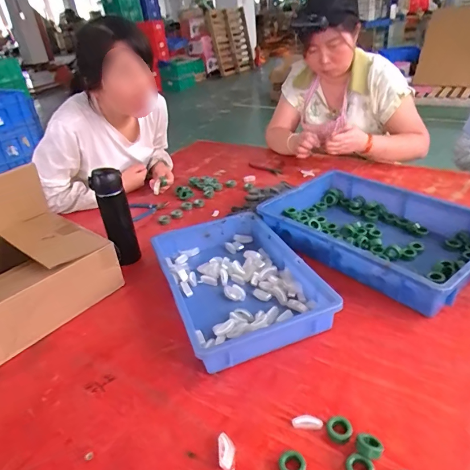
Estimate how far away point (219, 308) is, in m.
0.695
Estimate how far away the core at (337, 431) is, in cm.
47.2
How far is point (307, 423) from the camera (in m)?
0.486
